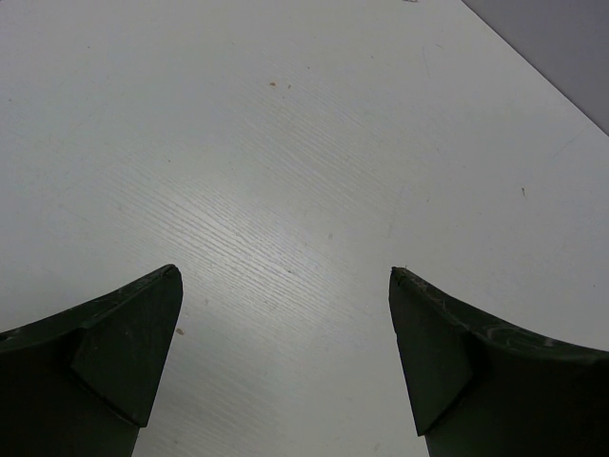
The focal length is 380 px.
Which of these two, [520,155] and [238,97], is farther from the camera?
[520,155]

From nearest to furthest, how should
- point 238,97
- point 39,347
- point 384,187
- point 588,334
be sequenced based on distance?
point 39,347, point 238,97, point 384,187, point 588,334

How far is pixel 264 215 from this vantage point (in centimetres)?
32.8

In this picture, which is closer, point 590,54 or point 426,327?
point 426,327

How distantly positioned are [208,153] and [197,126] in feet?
0.085

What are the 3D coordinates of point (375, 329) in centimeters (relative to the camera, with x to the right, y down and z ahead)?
(7.2, 9.0, 34.5)

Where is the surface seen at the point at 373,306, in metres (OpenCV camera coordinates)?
(0.071, 0.069, 0.348)

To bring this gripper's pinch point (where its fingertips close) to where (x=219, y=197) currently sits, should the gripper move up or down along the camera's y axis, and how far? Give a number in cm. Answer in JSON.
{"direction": "up", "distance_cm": 4.6}

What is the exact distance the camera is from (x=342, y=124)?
370mm

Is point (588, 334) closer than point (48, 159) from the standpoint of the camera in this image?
No

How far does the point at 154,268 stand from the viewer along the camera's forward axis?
0.291m

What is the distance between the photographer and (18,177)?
271 millimetres

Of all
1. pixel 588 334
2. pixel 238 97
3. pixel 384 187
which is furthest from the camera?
pixel 588 334

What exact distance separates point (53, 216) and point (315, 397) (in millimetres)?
251

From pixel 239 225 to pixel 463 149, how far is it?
270 millimetres

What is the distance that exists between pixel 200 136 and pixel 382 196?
18.1cm

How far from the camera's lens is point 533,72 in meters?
0.479

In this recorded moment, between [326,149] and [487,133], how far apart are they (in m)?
0.211

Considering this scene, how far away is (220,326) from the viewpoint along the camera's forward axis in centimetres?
30.0

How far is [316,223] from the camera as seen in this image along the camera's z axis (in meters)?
0.343

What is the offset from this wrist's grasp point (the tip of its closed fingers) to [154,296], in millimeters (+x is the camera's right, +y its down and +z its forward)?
(-41, 4, -28)

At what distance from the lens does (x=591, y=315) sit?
0.442 m

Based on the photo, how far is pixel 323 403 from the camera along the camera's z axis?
317 millimetres

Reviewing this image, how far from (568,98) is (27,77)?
2.022ft

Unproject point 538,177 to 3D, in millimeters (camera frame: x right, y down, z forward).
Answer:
(293, -66, 451)

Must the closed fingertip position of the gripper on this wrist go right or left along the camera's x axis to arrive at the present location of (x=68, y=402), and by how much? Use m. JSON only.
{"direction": "left", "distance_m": 0.042}

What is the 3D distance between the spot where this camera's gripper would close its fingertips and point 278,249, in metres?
0.178
